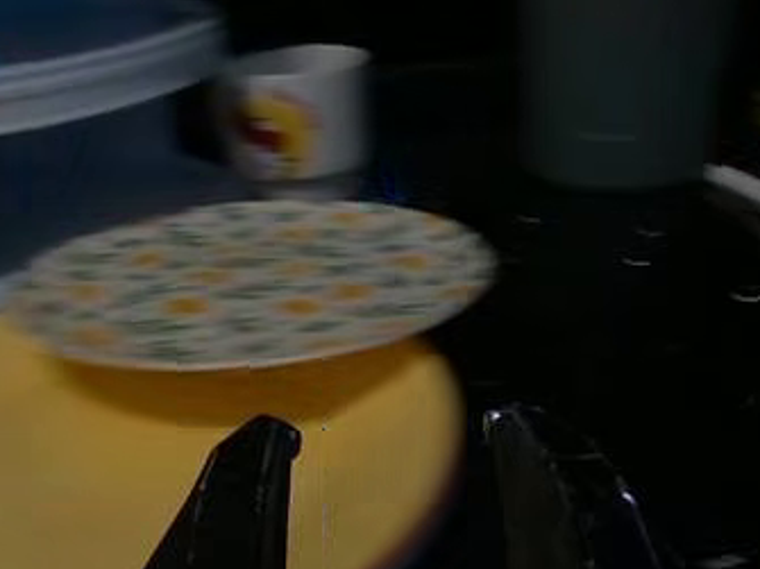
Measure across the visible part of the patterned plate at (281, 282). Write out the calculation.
Real size: about 18.6 cm
Endpoints: (11, 300), (493, 268)
Apparent size = sqrt((493 - 11)^2 + (300 - 268)^2) = 483 px
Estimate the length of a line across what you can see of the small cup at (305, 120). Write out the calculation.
Real size: about 7.8 cm
Endpoints: (221, 120), (364, 120)
Apparent size = 364 - 221 = 143 px
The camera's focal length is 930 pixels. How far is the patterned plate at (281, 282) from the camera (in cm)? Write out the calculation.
Depth = focal length * real size / apparent size = 930 * 18.6 / 483 = 35.8 cm
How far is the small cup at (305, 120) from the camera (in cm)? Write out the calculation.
Depth = focal length * real size / apparent size = 930 * 7.8 / 143 = 50.7 cm
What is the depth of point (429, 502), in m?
0.24
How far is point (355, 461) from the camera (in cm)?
27.5
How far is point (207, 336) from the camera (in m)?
0.33
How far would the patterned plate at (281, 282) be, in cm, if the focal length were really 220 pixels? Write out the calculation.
Depth = focal length * real size / apparent size = 220 * 18.6 / 483 = 8.5 cm
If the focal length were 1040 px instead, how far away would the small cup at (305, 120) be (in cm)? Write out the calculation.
Depth = focal length * real size / apparent size = 1040 * 7.8 / 143 = 56.7 cm
